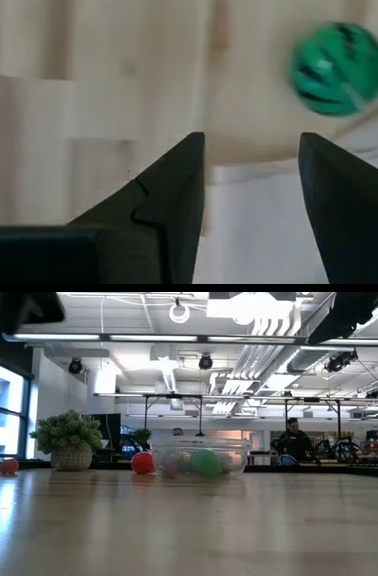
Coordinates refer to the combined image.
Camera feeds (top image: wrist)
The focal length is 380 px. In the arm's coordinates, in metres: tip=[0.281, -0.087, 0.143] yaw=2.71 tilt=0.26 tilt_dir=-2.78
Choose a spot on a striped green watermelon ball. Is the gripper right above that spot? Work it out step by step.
Striped green watermelon ball: at (338, 67)
Going straight down, the gripper lands at: (200, 77)
Offset right in the picture ~ 0.075 m
Offset up in the picture ~ 0.011 m
Picture right, in the arm's axes = (cos(yaw), sin(yaw)) = (cos(2.71), sin(2.71)) = (-0.908, 0.418)
Picture up, in the arm's axes = (-sin(yaw), cos(yaw)) = (-0.418, -0.908)
Move = offset right * picture right + offset up * picture up = 0.075 * (-0.908, 0.418) + 0.011 * (-0.418, -0.908) = (-0.073, 0.021) m
Goal = tip + move = (0.281, -0.087) + (-0.073, 0.021) = (0.208, -0.066) m
Length of the move = sqrt((-0.073)**2 + 0.021**2) = 0.076 m
Lined up (within 0.02 m)? 0.076 >= 0.02, so no
